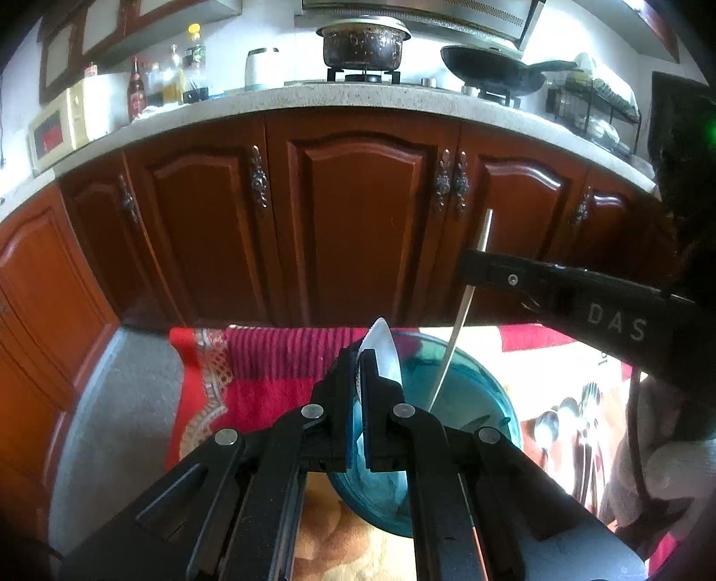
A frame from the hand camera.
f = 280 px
Which is closer: the teal bowl @ (474, 393), the spot at (232, 180)?

The teal bowl @ (474, 393).

What's the distance to the spot at (483, 410) from the camera position?

Approx. 0.154 m.

Find which of the spot at (394, 317) and the spot at (384, 150) lies farther from the camera.

The spot at (394, 317).

i need the depth for the spot at (346, 164)

Approx. 0.526 m.

Is the camera more than 0.2 m away from the spot at (471, 422)? Return a boolean.

False

